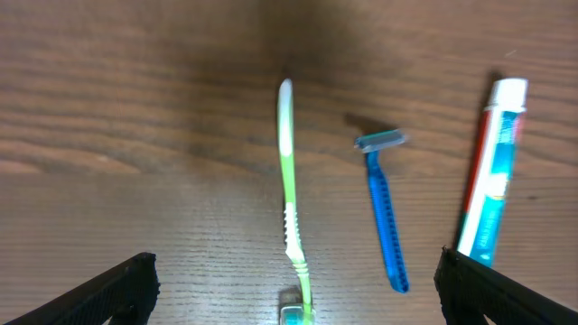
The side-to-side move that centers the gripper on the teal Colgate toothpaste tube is 0.141 meters to the right.
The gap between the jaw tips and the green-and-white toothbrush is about 0.127 meters.
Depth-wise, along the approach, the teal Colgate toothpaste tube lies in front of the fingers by 0.109 meters.
